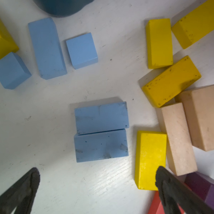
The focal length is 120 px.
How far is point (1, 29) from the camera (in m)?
0.135
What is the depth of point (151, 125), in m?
0.150
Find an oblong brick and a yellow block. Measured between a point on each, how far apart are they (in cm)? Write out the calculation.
Oblong brick: at (47, 48), depth ≈ 13.6 cm
Yellow block: at (150, 157), depth ≈ 13.6 cm
Difference in the image plane ≈ 16.5 cm
Depth difference = 13.6 - 13.6 = 0.0 cm
Total distance = √(difference in the image plane² + depth difference²) = √(16.5² + 0.0²) = 16.5 cm
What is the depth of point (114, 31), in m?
0.149
